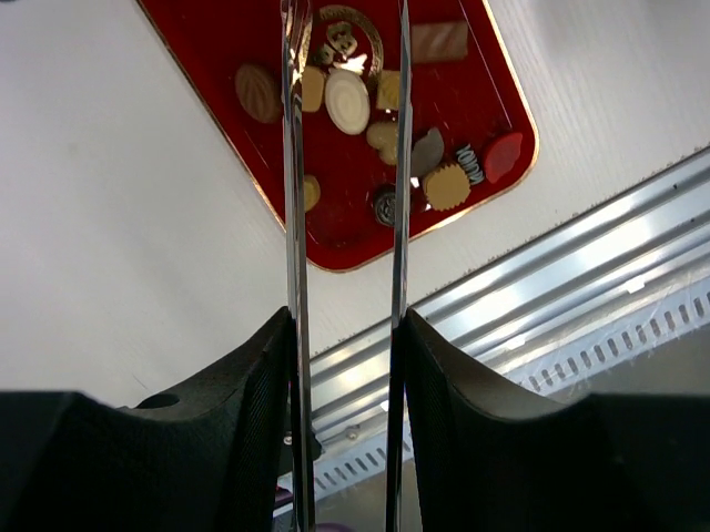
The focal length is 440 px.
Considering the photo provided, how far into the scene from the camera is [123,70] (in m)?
0.267

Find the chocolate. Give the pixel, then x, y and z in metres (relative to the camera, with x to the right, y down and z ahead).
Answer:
(346, 100), at (-0.006, -0.101, 0.260)

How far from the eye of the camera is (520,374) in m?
0.349

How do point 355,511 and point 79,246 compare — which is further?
point 355,511

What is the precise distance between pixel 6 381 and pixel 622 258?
0.497 meters

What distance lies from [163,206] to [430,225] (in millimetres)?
183

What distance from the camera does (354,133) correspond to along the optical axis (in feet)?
0.883

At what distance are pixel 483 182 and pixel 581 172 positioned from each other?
0.070 m

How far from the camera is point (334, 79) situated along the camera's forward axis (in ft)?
0.849

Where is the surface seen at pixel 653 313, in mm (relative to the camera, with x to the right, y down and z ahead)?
(225, 34, 326)

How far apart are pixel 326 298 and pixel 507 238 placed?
137 millimetres

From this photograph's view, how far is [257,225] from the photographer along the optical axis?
0.305 metres

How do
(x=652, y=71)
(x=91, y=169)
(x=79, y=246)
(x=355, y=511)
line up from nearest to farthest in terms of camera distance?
(x=652, y=71)
(x=91, y=169)
(x=79, y=246)
(x=355, y=511)

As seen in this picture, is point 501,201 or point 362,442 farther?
point 362,442

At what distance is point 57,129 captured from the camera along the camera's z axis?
0.281 m

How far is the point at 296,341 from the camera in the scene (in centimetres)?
13.3

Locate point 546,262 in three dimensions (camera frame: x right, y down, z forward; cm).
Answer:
(13.7, -0.5, 31.3)

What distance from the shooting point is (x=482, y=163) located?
277 millimetres
